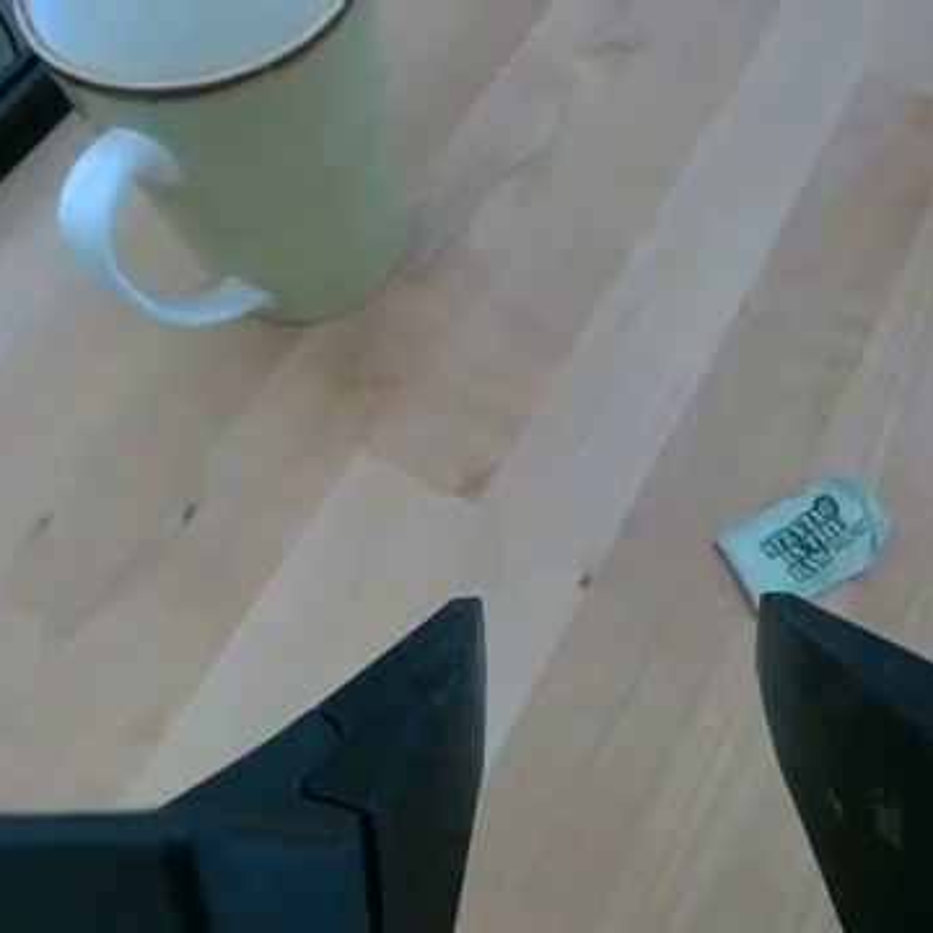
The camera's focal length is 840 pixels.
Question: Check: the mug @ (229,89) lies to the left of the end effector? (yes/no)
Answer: yes

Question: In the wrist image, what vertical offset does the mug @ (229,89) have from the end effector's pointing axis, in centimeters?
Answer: up 7.6 cm

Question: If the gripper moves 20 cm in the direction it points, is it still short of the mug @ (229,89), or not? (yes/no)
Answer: no

